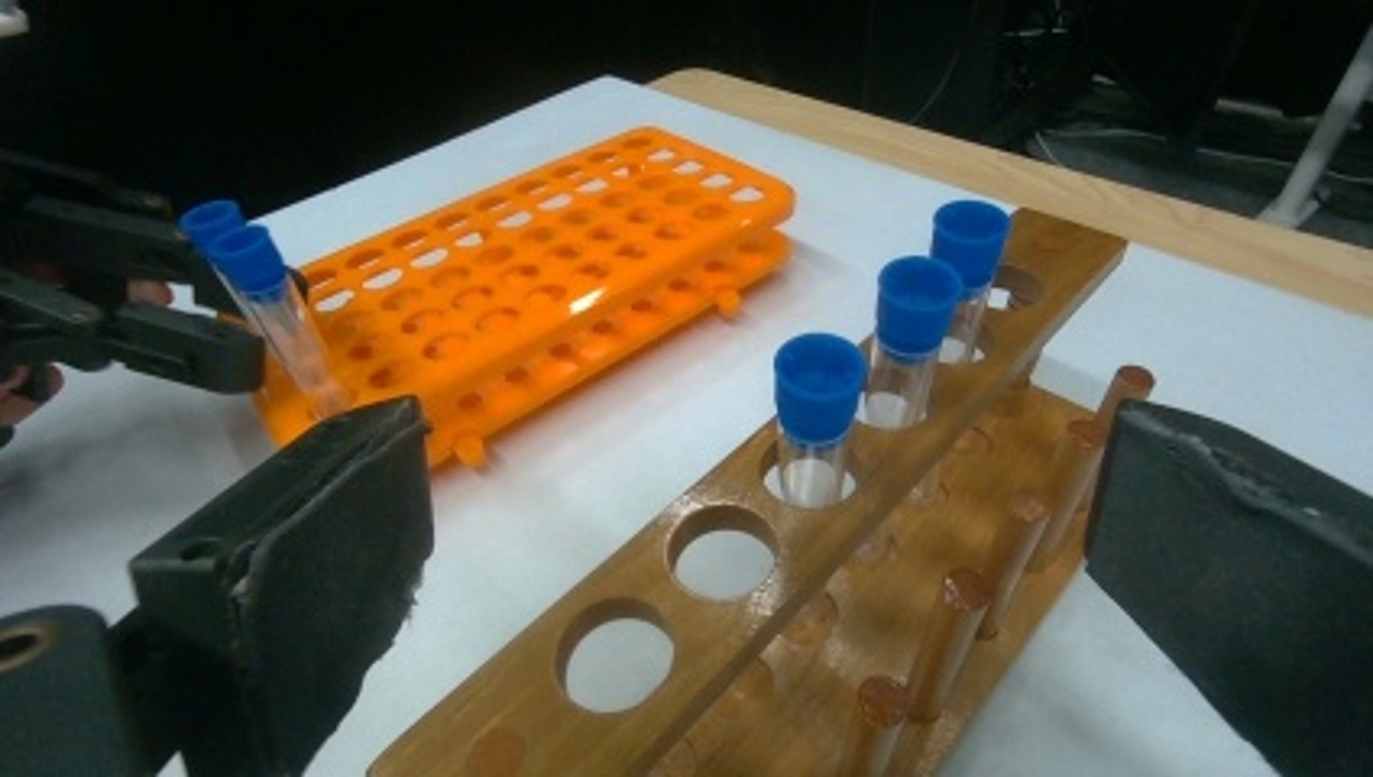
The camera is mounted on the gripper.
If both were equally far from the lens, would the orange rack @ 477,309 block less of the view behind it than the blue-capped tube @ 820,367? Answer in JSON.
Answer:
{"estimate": "no"}
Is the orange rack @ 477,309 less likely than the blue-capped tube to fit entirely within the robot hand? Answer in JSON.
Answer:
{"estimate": "yes"}
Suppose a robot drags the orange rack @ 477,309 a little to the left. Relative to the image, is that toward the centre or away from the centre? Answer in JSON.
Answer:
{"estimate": "away from the centre"}
